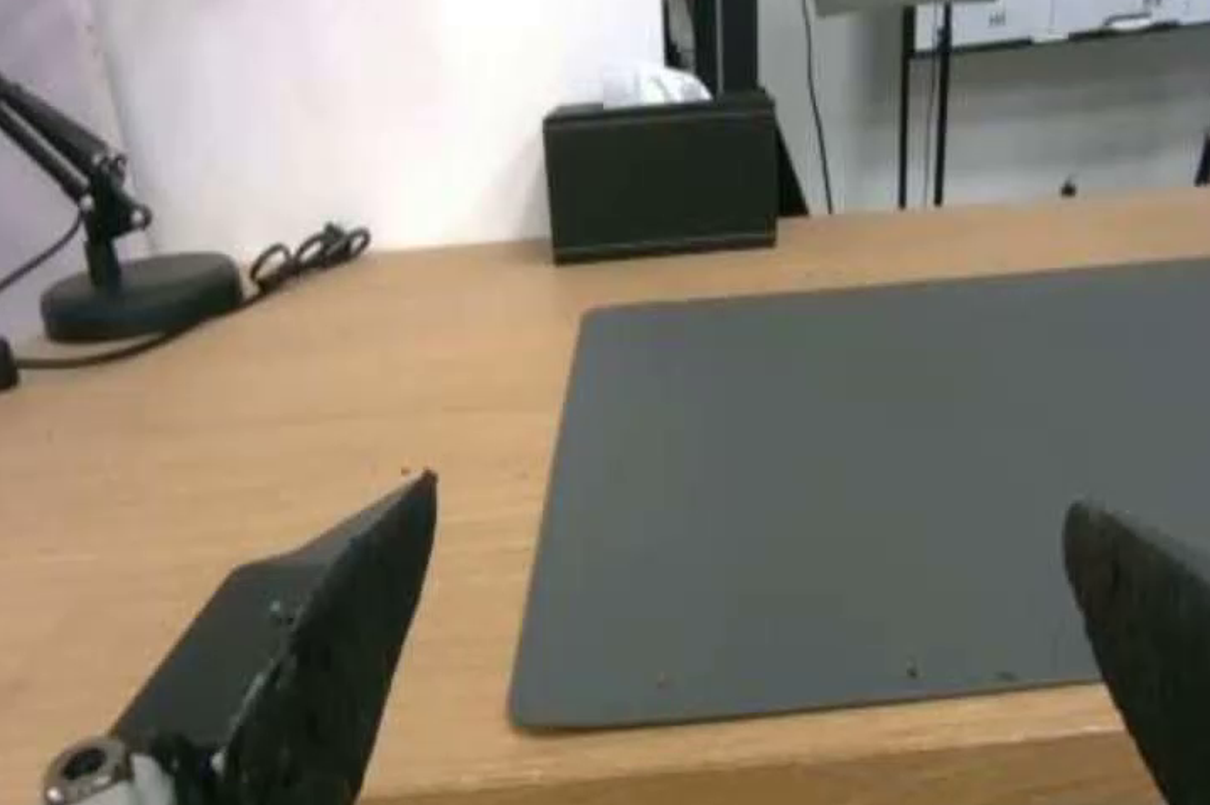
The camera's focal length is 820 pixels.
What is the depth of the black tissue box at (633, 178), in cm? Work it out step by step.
Physical span: about 19.7 cm
Opposite edges: (548, 186), (775, 167)
Apparent span = sqrt((775 - 548)^2 + (186 - 167)^2) = 228 px
Distance from the camera = focal length * physical span / apparent span = 820 * 19.7 / 228 = 70.9 cm
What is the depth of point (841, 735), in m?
0.246
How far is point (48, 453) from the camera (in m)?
0.453
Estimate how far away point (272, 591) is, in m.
0.096
